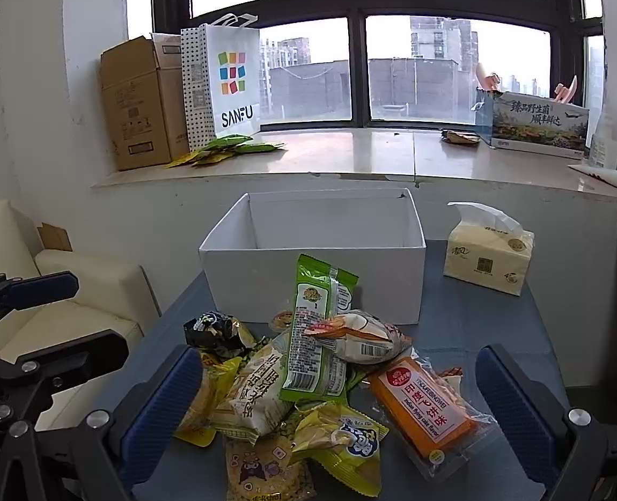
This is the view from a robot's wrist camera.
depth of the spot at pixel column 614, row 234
474 mm
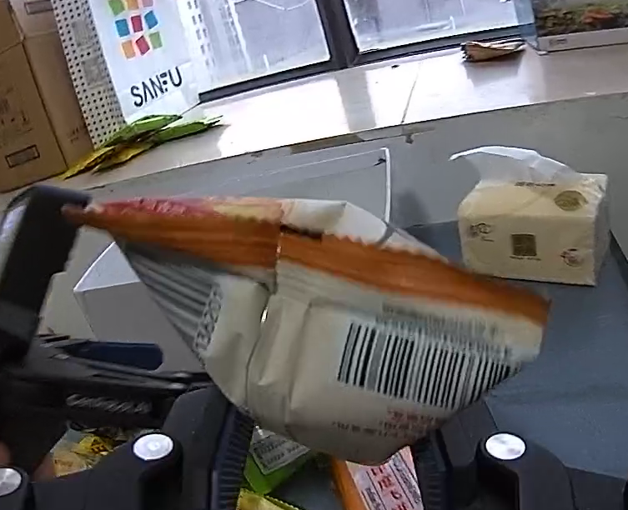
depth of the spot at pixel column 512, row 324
73 mm
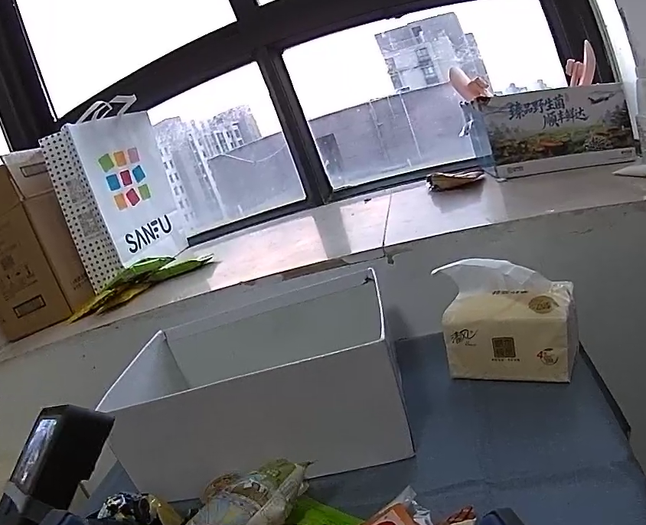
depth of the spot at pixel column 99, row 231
955 mm
